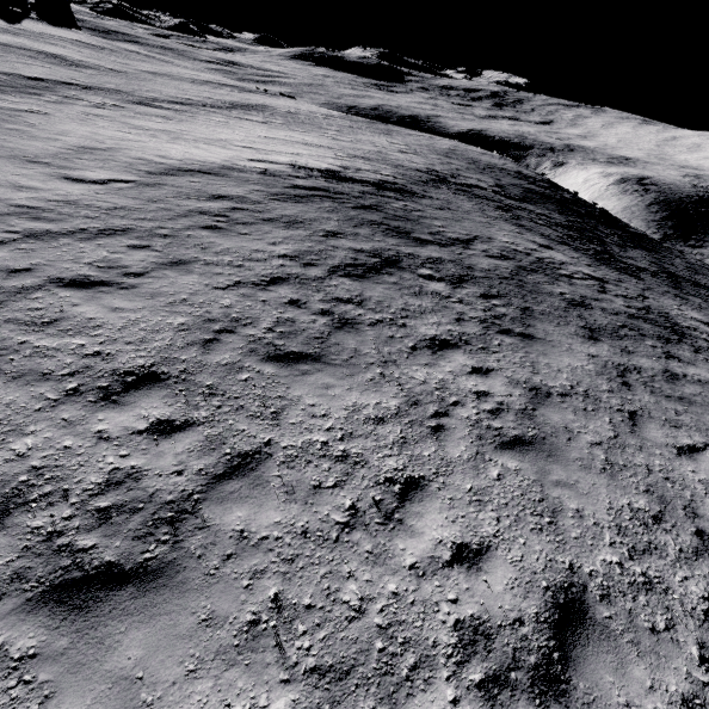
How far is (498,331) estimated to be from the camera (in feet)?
31.0

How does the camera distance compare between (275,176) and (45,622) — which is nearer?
(45,622)

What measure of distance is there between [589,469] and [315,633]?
5003mm

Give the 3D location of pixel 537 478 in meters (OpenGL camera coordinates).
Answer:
(2.75, -1.86, -5.70)

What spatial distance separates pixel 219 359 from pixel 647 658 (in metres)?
6.62

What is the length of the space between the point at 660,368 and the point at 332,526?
35.1ft

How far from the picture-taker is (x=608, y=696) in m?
3.57

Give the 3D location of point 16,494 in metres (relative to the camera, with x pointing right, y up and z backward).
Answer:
(-3.55, -1.47, -3.97)

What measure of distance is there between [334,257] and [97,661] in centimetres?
946

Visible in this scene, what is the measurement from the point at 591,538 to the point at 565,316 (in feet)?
26.6

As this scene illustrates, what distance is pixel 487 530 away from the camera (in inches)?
188

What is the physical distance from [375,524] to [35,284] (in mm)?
7372

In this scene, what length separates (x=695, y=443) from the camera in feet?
25.2

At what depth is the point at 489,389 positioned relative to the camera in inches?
289

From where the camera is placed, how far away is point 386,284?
1013cm

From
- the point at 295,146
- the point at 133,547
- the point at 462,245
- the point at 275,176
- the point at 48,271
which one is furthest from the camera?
the point at 295,146

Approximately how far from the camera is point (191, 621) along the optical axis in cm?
340

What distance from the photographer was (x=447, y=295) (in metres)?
10.5

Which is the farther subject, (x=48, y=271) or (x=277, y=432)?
(x=48, y=271)

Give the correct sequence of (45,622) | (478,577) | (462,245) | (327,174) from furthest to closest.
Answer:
(327,174), (462,245), (478,577), (45,622)

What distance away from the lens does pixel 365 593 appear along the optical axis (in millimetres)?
3869

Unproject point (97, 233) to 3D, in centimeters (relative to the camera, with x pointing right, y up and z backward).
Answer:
(-607, 285, -909)

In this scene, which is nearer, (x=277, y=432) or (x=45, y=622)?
(x=45, y=622)
